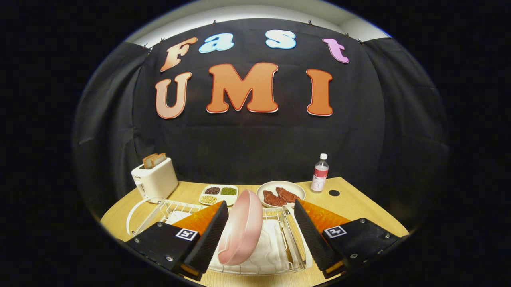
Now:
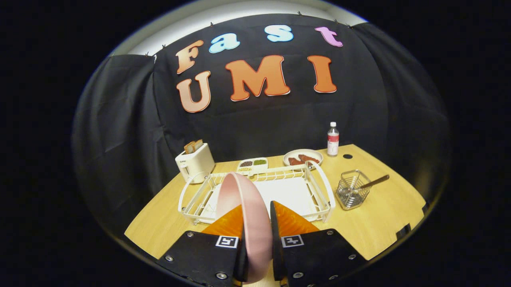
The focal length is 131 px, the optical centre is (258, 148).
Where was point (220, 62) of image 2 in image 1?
[206, 64]
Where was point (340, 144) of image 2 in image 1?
[327, 178]
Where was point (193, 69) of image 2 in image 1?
[176, 69]
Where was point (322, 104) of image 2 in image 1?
[313, 129]
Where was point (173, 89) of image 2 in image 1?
[152, 87]
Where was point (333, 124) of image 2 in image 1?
[323, 156]
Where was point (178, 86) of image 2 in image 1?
[157, 85]
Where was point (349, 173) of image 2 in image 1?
hidden
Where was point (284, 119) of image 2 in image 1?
[265, 142]
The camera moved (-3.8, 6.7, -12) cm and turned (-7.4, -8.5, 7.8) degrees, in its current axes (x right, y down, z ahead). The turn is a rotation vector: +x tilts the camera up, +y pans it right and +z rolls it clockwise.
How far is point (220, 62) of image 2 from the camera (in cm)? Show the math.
Same point in image 1: (206, 64)
Lens distortion: too large to triangulate
Depth: about 60.0 cm
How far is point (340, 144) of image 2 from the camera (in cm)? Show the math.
Same point in image 1: (327, 178)
Lens distortion: too large to triangulate
Depth: about 74.5 cm
